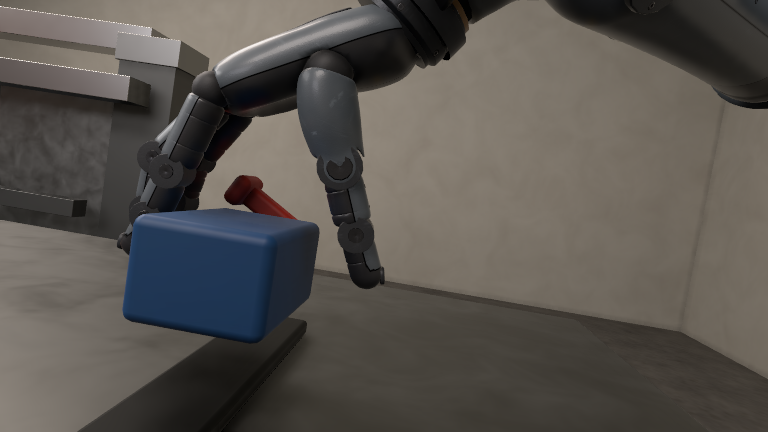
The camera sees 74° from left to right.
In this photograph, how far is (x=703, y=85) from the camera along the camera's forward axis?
4782 millimetres

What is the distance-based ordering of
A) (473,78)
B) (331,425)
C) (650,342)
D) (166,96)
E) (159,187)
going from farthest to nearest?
(473,78)
(650,342)
(166,96)
(159,187)
(331,425)

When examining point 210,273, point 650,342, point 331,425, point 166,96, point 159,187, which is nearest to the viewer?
point 210,273

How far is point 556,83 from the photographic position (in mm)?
4888

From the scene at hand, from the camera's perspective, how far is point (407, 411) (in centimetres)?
25.1

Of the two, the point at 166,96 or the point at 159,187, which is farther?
the point at 166,96

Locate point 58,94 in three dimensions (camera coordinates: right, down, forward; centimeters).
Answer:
(-103.0, -38.4, 161.0)

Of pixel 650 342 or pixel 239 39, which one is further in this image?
pixel 239 39

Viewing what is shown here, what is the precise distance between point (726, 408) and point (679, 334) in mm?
2069

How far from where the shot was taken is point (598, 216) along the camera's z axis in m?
4.91

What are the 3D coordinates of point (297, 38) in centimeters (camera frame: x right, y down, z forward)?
(-4.1, -8.4, 24.1)

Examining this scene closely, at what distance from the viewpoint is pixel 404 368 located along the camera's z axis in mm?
310

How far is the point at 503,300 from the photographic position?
16.473 ft

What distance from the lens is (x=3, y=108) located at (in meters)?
1.63

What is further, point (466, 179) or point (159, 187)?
point (466, 179)

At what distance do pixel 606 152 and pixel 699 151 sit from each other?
33.54 inches

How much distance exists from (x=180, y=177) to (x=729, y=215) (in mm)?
5203

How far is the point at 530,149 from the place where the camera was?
16.193 ft

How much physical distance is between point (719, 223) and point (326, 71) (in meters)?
5.27

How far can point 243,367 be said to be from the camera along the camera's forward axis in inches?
9.73

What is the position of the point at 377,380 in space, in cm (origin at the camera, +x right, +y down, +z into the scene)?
(-0.4, 9.2, 28.4)

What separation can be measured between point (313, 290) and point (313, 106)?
276 mm

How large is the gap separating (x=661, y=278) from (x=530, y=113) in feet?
6.64
